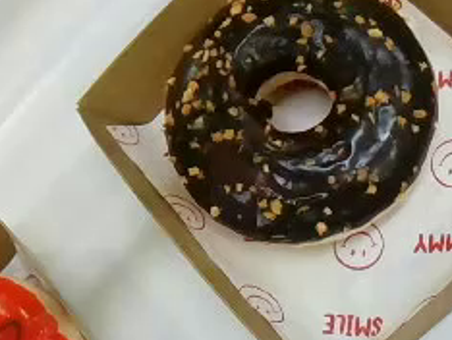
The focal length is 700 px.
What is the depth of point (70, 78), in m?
0.276
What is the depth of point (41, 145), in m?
0.274
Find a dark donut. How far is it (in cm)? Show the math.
Location: (273, 184)
Opposite edges: (167, 113), (435, 113)
Apparent size = 435 − 167 = 268 px
Actual size ≈ 8.9 cm
Distance = focal length × actual size / apparent size = 700 × 8.9 / 268 = 23.2 cm
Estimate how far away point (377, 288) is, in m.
0.236
